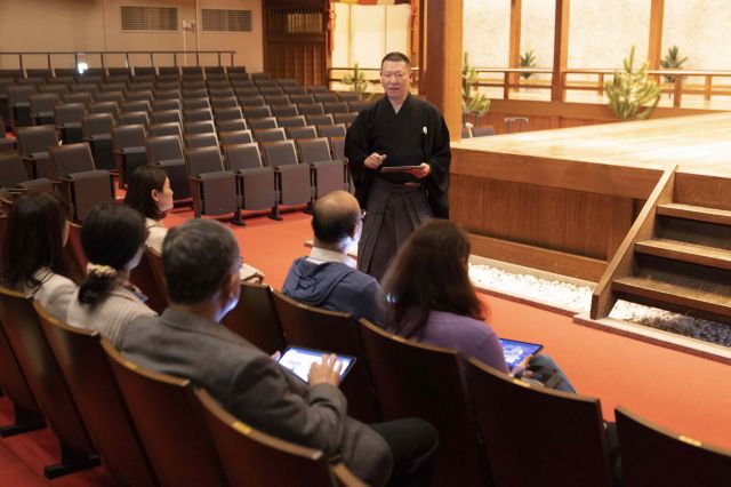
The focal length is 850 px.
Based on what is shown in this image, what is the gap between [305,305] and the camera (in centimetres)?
259

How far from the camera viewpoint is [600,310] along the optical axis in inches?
175

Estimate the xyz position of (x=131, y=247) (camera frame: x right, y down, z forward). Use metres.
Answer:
(-0.67, 0.01, 2.44)

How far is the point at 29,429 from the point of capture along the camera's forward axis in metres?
3.05

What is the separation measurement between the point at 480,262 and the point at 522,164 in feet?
2.55

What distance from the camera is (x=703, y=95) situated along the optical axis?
40.5 ft

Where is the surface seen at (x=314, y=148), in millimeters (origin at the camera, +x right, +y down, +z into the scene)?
(-473, -888, 7879)

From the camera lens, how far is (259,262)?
586 cm

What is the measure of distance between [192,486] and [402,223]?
8.46ft

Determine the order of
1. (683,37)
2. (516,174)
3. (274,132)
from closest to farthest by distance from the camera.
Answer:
(516,174) < (274,132) < (683,37)

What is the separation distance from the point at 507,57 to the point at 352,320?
46.6ft

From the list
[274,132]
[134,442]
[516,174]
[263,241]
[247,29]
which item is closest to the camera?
[134,442]

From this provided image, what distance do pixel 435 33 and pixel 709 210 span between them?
219cm

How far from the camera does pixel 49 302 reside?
102 inches

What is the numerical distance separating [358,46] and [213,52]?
3.06 metres

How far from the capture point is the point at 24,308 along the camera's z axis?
246 cm

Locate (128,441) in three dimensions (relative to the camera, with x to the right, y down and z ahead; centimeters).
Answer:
(-60, 50, 215)

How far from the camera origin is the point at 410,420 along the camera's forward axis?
212 centimetres

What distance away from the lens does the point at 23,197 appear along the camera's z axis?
8.87ft

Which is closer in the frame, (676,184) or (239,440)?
(239,440)

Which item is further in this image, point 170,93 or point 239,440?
point 170,93

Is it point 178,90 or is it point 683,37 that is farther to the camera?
point 683,37

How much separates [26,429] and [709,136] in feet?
19.3
